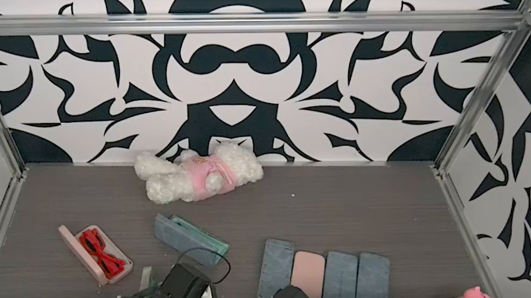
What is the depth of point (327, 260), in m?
1.002
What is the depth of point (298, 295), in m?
0.722
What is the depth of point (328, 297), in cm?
94.6
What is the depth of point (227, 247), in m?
1.042
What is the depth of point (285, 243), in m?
1.027
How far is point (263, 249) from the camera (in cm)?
102.6
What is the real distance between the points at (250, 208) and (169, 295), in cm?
49.4
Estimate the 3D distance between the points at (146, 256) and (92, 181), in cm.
33.8
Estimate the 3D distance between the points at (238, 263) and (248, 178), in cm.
22.0
